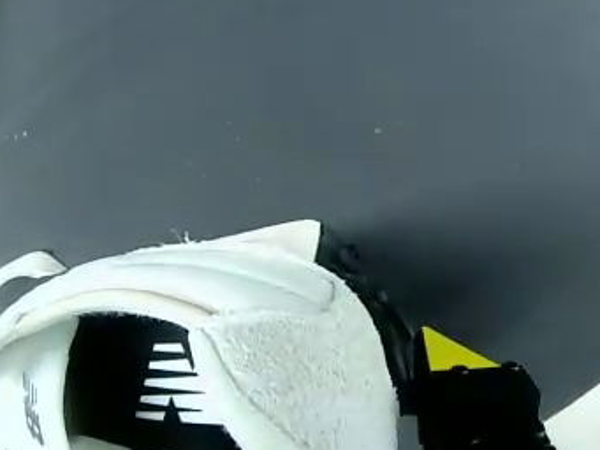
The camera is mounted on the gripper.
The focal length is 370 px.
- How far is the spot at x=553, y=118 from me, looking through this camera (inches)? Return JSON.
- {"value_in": 7.9}
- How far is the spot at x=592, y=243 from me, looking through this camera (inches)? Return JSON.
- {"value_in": 7.5}
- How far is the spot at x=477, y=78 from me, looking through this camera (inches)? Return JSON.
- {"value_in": 8.3}
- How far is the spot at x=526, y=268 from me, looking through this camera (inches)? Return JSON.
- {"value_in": 7.7}
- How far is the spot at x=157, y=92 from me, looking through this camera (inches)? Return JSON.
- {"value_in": 9.6}
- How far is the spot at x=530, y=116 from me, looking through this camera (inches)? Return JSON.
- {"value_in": 8.0}
